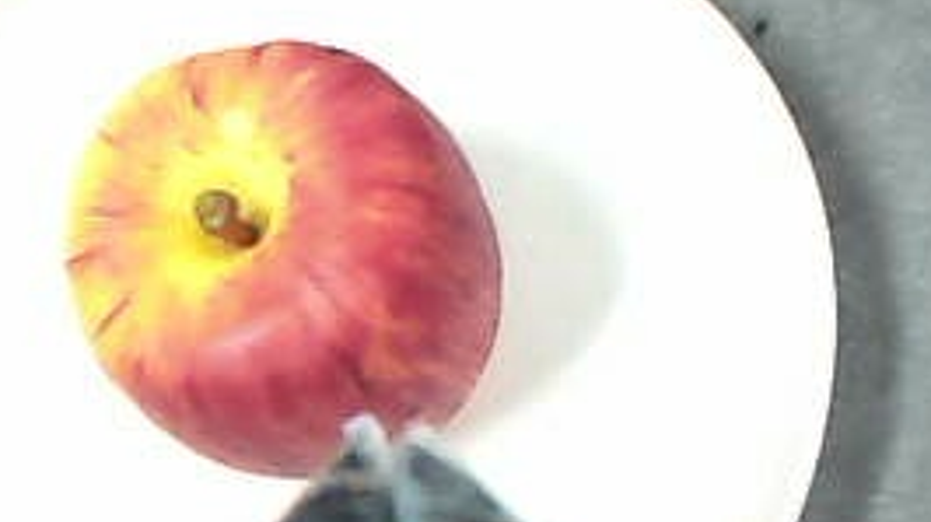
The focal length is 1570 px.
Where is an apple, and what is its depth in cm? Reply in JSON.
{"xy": [281, 239], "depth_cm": 23.6}
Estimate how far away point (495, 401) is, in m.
0.284
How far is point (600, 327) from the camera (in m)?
0.285
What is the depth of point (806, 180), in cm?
26.6
